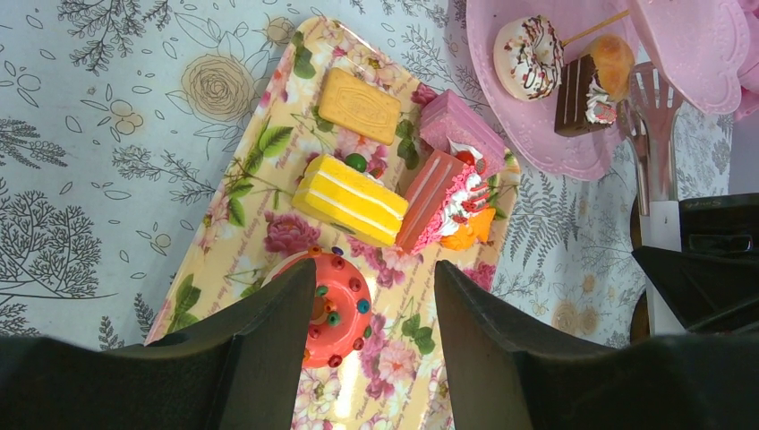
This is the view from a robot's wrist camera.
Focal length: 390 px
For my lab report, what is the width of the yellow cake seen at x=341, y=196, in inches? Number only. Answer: 1.4
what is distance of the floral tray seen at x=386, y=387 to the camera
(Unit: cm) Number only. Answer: 27.0
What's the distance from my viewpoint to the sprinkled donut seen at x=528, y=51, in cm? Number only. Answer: 30.6
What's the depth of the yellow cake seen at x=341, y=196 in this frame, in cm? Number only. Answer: 22.5
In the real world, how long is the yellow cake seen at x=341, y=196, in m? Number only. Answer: 0.067
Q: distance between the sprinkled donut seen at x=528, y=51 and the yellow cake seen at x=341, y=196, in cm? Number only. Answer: 20.2
